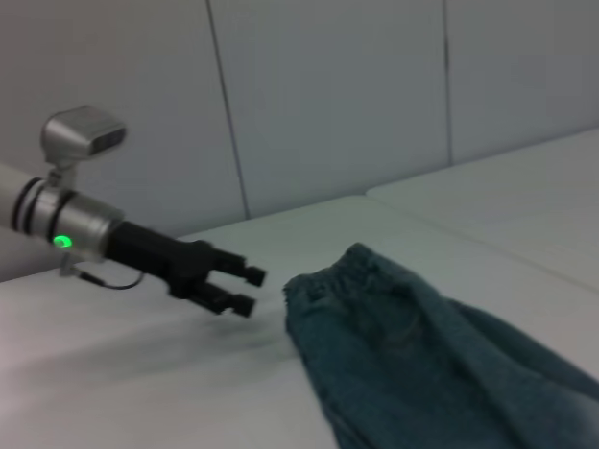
* **the surface at (415, 332) observed depth:** 51 cm.
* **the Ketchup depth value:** Not found.
* **Distance (the surface at (306, 391), the surface at (556, 271)):** 31 cm.
* **camera range to the green indicator light:** 51 cm.
